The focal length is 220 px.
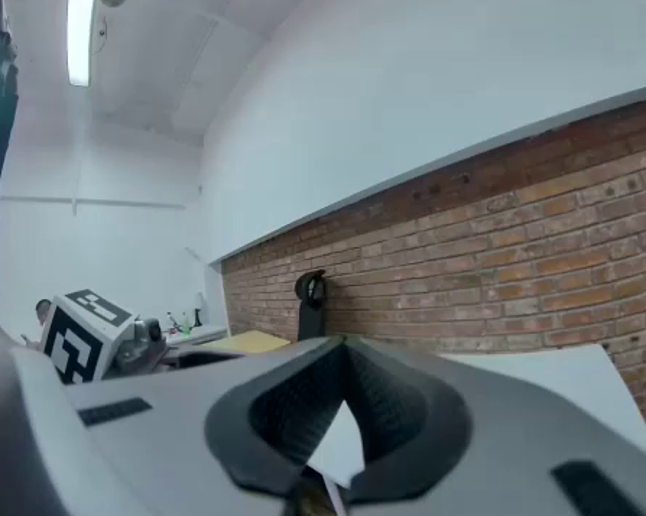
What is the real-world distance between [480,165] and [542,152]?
0.21 metres

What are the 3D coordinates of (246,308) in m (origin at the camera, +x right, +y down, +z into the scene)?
(-0.675, 0.447, 1.910)

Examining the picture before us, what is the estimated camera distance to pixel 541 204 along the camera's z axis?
44.9 cm

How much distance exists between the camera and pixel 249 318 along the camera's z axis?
1890 millimetres

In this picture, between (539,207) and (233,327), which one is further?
(233,327)

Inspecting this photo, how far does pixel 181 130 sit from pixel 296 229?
2.34 metres

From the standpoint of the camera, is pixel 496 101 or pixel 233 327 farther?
pixel 233 327

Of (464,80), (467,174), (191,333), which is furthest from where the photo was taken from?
(191,333)

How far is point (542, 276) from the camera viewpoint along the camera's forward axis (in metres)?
0.47

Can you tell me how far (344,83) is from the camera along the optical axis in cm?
78.6

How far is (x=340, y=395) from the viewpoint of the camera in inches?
4.21

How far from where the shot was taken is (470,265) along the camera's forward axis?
25.07 inches

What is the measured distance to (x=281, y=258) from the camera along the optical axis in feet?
4.76

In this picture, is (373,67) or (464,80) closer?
(464,80)

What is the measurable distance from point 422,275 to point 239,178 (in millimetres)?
1453

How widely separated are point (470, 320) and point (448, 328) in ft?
0.29

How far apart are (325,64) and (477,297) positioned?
125.2 centimetres

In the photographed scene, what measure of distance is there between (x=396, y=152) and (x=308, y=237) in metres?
0.71

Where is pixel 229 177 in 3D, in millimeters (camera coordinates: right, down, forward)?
(-804, -660, 1725)

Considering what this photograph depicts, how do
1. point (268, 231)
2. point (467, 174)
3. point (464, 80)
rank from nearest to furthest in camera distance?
point (464, 80), point (467, 174), point (268, 231)

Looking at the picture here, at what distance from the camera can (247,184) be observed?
57.34 inches

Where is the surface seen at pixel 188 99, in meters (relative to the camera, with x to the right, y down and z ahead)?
(-1.495, -1.618, 1.830)

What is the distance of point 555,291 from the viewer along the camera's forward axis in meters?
0.44
